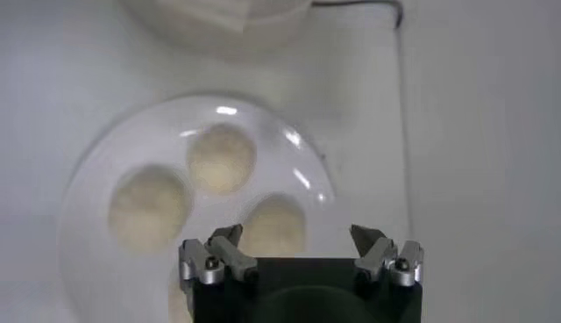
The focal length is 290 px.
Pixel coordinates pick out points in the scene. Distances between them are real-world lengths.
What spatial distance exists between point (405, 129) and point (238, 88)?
254 millimetres

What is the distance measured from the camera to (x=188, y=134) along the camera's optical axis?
33.3cm

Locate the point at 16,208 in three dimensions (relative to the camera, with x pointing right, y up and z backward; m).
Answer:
(-0.275, -0.047, -0.293)

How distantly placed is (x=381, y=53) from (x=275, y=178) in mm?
257

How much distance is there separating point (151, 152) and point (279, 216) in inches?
6.59

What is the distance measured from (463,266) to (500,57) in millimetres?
272

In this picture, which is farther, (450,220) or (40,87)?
(450,220)

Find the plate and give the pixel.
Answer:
(88, 166)

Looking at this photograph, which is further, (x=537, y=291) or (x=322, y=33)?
(x=322, y=33)

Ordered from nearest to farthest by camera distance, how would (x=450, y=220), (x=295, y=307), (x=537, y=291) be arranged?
(x=295, y=307) → (x=537, y=291) → (x=450, y=220)

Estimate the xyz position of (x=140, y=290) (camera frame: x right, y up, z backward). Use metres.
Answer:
(-0.154, -0.137, -0.306)

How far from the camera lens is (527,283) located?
12.09 inches

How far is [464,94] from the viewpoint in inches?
15.77

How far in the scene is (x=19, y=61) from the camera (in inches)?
12.24

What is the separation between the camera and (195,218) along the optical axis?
332mm

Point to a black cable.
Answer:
(400, 13)

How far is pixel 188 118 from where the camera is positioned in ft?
1.086

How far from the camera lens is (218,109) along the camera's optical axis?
13.54 inches

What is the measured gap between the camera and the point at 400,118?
432 mm
